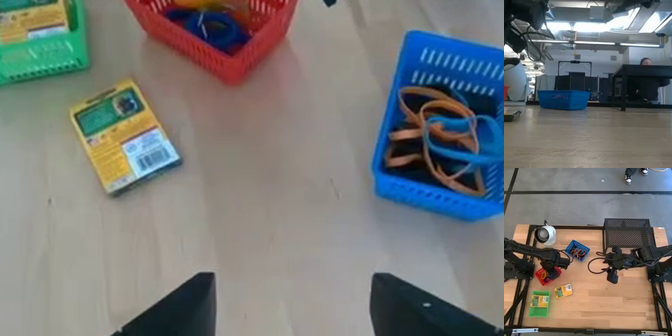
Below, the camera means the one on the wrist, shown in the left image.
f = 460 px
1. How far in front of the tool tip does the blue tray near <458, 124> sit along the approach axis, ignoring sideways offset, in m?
It's 0.283m.
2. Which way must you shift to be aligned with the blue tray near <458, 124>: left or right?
Right, no doubt.
